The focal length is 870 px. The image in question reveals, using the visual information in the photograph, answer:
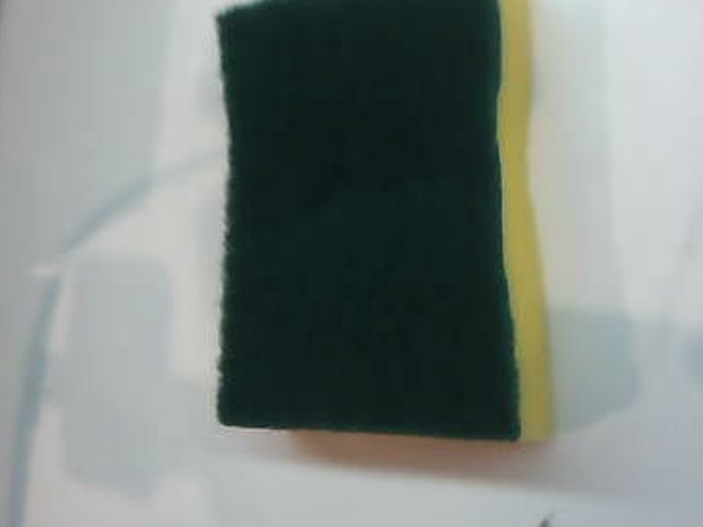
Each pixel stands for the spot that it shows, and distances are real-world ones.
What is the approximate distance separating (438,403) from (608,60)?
87 mm

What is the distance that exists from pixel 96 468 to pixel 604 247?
0.520 ft

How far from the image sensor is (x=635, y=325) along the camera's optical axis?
194 mm

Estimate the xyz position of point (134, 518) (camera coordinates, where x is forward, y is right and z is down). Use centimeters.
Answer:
(25.0, -6.2, 7.3)

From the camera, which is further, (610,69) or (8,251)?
(8,251)

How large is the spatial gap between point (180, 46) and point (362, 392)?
126 mm

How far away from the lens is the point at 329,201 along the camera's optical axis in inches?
7.76

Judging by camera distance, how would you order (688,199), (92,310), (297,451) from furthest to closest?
(92,310), (297,451), (688,199)

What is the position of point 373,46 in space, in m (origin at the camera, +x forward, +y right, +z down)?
(0.194, 0.005, -0.049)

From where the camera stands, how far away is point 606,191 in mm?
198

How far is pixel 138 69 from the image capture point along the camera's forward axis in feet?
0.861

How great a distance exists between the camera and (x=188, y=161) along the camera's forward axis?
251 mm

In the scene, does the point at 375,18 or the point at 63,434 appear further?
the point at 63,434

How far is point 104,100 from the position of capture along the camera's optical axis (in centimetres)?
26.7

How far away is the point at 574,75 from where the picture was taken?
8.00 inches

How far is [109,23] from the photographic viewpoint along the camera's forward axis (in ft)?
0.884

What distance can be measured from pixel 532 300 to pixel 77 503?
0.152 meters

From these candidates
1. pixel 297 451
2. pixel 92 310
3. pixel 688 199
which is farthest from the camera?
pixel 92 310

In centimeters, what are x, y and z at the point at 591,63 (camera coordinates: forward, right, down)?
(20.2, 5.5, -4.6)

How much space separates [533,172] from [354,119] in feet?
0.146

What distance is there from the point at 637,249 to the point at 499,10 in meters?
0.060

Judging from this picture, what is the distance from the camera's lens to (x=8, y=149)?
0.935 ft

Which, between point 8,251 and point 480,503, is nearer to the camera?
point 480,503
